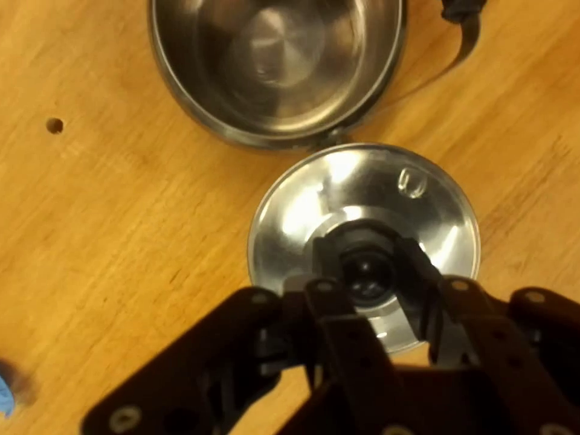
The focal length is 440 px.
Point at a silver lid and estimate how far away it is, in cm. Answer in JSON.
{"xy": [356, 182], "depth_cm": 18.0}
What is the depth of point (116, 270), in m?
0.275
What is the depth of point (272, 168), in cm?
26.0
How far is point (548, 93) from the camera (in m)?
0.250
